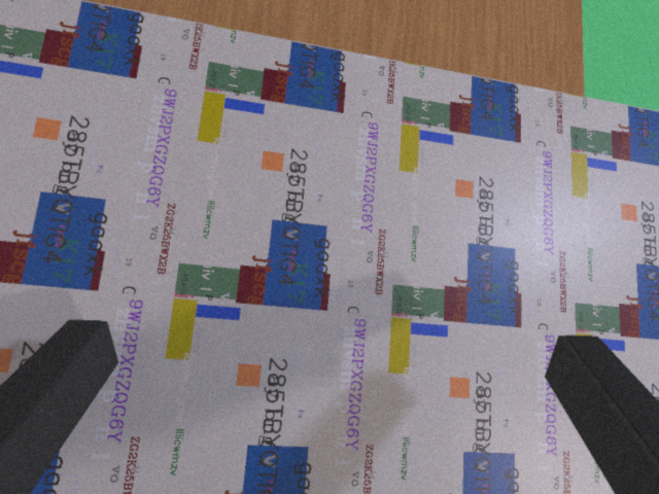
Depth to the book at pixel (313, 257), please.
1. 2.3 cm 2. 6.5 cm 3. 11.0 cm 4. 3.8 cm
3. 11.0 cm
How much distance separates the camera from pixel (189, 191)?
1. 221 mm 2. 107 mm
2. 107 mm
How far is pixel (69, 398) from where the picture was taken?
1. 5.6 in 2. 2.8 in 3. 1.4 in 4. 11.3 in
2. 2.8 in
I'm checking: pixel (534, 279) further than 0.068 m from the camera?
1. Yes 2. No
1. Yes
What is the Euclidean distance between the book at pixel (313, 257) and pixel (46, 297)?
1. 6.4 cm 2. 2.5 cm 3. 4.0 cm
1. 6.4 cm
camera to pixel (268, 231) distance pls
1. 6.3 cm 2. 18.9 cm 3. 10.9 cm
3. 10.9 cm
